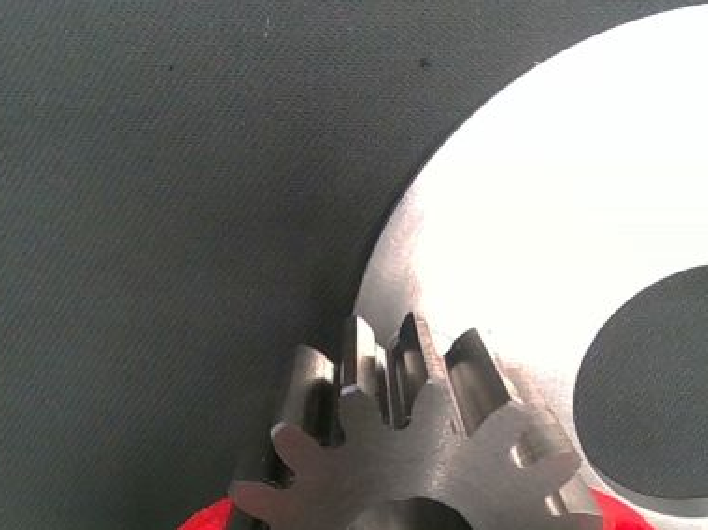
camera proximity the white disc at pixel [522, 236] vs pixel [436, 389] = pixel [436, 389]
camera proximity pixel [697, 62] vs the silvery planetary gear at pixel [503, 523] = silvery planetary gear at pixel [503, 523]
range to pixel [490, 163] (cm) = 12.7
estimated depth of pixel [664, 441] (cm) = 14.1
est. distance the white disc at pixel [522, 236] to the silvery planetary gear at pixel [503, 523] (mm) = 64
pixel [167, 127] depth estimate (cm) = 13.4
